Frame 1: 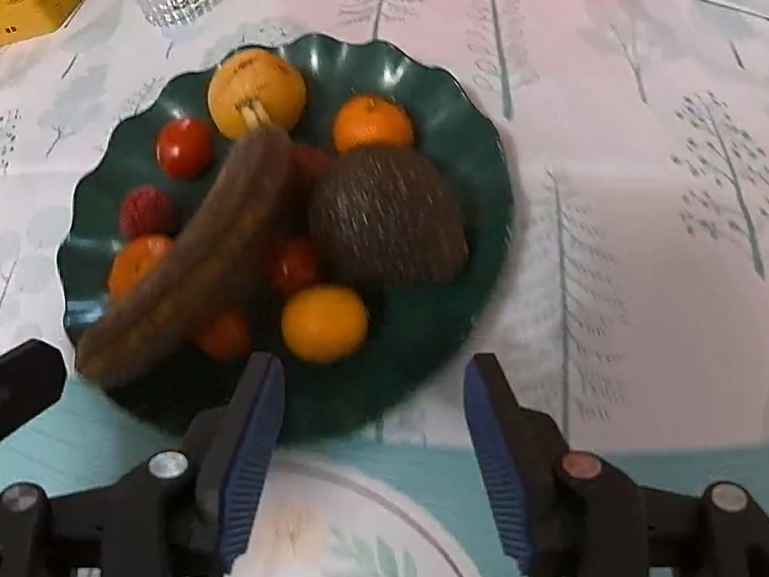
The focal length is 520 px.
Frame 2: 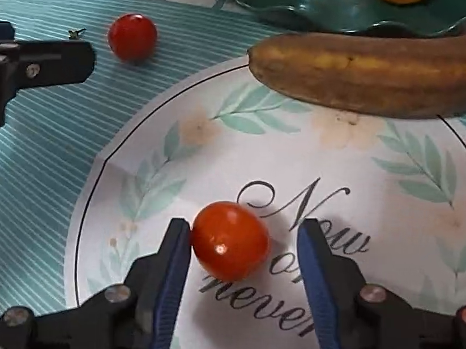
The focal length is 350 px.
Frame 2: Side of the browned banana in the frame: right.
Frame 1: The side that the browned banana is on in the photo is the left.
